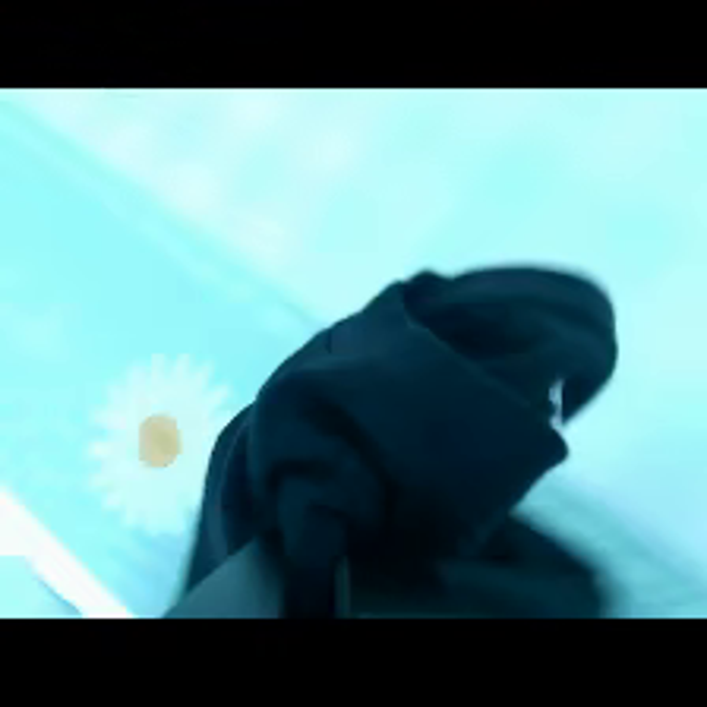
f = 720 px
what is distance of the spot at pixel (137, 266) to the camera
Approximately 51.1 cm.
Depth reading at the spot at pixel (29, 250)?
Approximately 56.0 cm.
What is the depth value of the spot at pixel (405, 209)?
Approximately 43.1 cm.
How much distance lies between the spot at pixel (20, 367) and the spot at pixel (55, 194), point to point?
Approximately 13.8 cm.
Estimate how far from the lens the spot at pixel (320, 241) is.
Approximately 45.1 cm.
